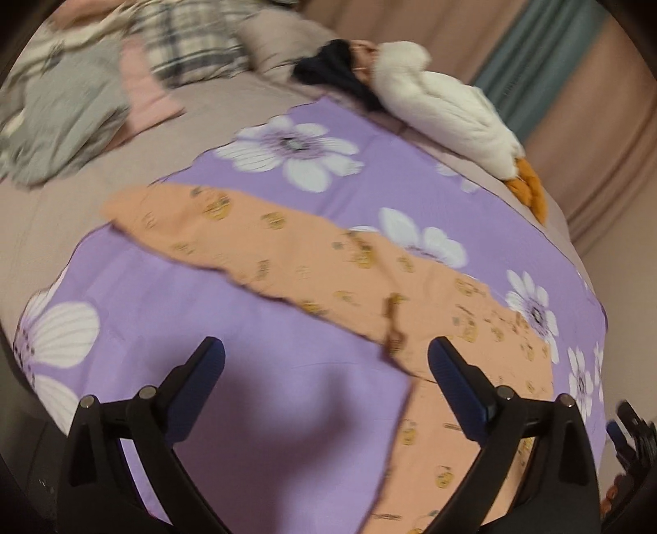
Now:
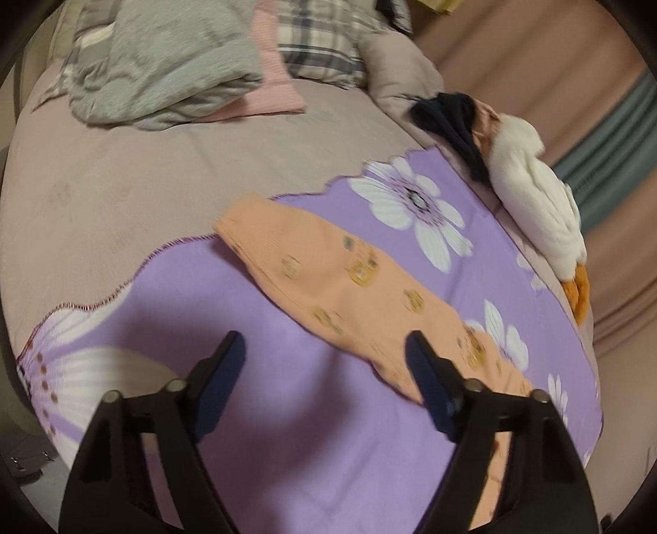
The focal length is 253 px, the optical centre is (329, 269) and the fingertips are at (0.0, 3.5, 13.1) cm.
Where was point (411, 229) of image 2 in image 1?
[279, 168]
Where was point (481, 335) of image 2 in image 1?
[367, 235]
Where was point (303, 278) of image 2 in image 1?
[160, 226]
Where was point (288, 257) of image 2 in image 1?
[146, 216]
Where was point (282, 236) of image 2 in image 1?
[142, 204]
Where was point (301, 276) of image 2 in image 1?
[158, 225]
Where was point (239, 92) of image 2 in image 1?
[118, 123]
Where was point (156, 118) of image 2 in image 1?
[70, 165]
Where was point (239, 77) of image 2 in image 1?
[113, 113]
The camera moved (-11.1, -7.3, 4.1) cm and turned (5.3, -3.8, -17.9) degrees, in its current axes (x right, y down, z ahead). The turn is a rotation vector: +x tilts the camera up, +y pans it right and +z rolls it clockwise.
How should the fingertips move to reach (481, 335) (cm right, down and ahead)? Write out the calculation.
Same point in image 1: (367, 235)
Lens distortion: too large to triangulate
Depth by eye ≈ 25.1 cm
Right of the camera ≈ 17.8 cm
Down from the camera ≈ 7.8 cm
From the fingertips = (right, down, depth) − fingertips = (17.8, 7.8, 25.1) − (0.0, 3.5, 13.1) = (17.8, 4.3, 12.0) cm
If I closed now, would that point be between the fingertips? no
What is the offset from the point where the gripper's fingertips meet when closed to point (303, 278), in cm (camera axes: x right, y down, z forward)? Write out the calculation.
Same point in image 1: (160, 226)
Lens distortion: too large to triangulate
Depth by eye ≈ 17.2 cm
Right of the camera = (x − centre x) × depth / focal length = (303 − 329) × 17.2 / 253 = -1.8 cm
Down from the camera = (y − centre y) × depth / focal length = (278 − 269) × 17.2 / 253 = 0.6 cm
From the fingertips = (right, down, depth) − fingertips = (-1.8, 0.6, 17.2) − (0.0, 3.5, 13.1) = (-1.8, -2.9, 4.1) cm
If I closed now, would that point be between the fingertips? no
